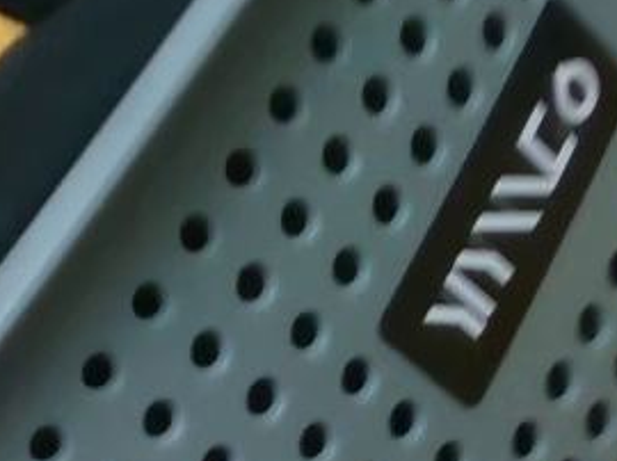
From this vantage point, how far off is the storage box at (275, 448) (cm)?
17.1 centimeters
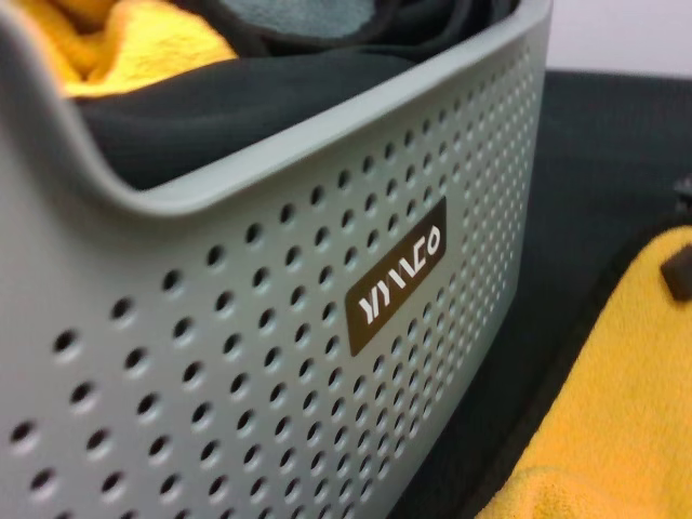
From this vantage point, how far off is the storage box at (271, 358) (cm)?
14.2 centimeters
